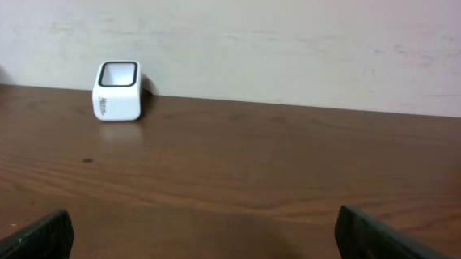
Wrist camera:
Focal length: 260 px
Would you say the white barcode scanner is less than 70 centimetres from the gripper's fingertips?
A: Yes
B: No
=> A
